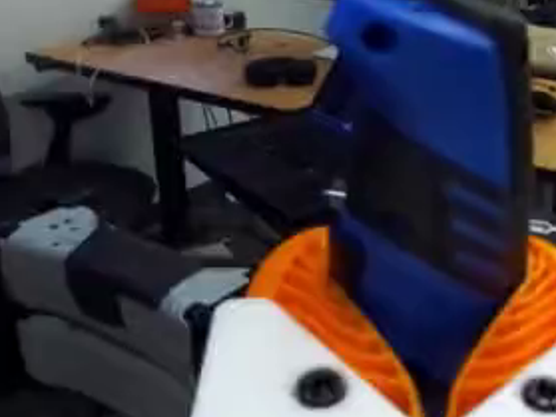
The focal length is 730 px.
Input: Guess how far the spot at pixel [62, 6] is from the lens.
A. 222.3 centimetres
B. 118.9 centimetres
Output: A.
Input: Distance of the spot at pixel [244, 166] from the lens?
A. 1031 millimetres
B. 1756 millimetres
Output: A.
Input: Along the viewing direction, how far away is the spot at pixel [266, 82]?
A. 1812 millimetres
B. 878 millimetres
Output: A.
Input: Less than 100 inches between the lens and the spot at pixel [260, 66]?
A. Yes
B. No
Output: A.
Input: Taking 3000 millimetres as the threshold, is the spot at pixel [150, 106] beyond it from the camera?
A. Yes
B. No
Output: B.
